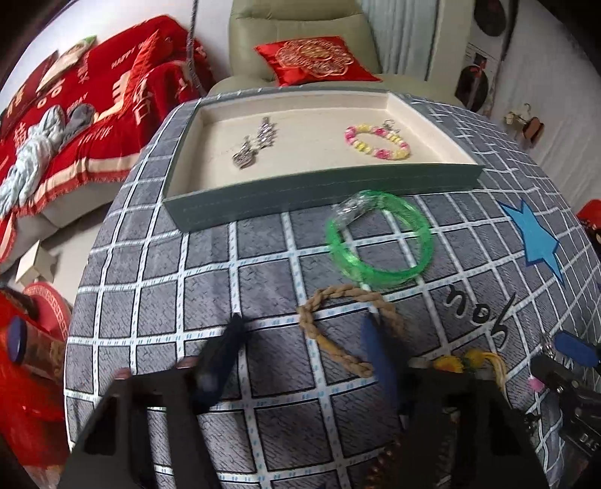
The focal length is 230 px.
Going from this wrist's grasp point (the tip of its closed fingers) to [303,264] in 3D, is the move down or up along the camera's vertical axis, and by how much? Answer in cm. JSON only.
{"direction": "up", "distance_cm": 3.0}

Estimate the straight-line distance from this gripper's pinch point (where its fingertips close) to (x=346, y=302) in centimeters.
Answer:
2.7

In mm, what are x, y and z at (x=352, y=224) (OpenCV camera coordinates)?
(36, -24, 166)

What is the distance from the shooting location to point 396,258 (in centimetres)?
15.0

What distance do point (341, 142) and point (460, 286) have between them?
18.3 centimetres

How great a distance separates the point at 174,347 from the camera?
0.117 meters

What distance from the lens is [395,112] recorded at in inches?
11.27

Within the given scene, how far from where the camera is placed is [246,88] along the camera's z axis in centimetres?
55.9

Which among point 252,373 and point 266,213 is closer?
point 252,373

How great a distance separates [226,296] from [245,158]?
0.440ft

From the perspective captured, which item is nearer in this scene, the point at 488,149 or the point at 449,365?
the point at 449,365

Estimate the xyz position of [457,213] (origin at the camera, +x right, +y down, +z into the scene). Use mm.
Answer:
(142, -41, 177)

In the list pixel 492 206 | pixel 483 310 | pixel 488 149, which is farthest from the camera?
pixel 488 149

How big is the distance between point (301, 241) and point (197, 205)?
0.076 meters

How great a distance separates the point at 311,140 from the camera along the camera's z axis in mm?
228

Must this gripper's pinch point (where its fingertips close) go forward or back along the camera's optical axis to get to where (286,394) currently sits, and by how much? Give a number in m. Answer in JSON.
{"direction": "back", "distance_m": 0.026}

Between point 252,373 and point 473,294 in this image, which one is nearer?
point 252,373

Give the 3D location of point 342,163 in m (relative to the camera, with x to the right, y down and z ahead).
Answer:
(0.036, -0.088, 0.203)

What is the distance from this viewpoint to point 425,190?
0.185 m

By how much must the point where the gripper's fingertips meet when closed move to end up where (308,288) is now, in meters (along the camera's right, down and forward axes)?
(0.004, -0.016, 0.008)

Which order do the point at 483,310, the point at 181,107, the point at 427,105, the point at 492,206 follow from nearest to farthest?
the point at 483,310, the point at 492,206, the point at 181,107, the point at 427,105

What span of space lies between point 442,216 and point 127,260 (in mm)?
268

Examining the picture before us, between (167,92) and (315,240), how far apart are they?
2.668ft

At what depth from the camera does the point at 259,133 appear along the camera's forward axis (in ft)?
0.742

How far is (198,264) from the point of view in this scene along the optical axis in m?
0.147

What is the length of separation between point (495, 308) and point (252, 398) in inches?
6.93

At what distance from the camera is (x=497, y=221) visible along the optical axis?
6.92 inches
